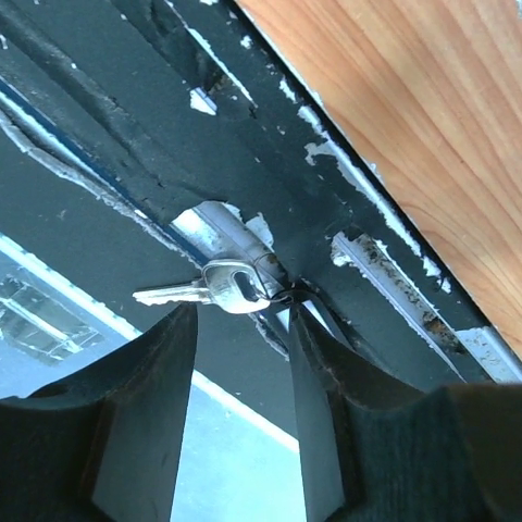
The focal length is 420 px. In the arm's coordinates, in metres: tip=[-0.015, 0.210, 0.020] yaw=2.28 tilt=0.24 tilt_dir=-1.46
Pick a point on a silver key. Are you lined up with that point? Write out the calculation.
Silver key: pixel (231, 285)
Spot straight below the gripper: (244, 305)
Offset right in the picture ~ -0.005 m
Offset up in the picture ~ 0.008 m
Picture right, in the arm's axes = (cos(yaw), sin(yaw)) = (cos(2.28), sin(2.28)) = (-0.651, 0.759)
Picture up, in the arm's axes = (-sin(yaw), cos(yaw)) = (-0.759, -0.651)
Move = offset right * picture right + offset up * picture up = -0.005 * (-0.651, 0.759) + 0.008 * (-0.759, -0.651) = (-0.003, -0.009) m
Goal = tip + move = (-0.015, 0.210) + (-0.003, -0.009) = (-0.018, 0.201) m
Length of the move = sqrt((-0.003)**2 + (-0.009)**2) = 0.009 m
Lined up (within 0.02 m)? 0.009 < 0.02, so yes
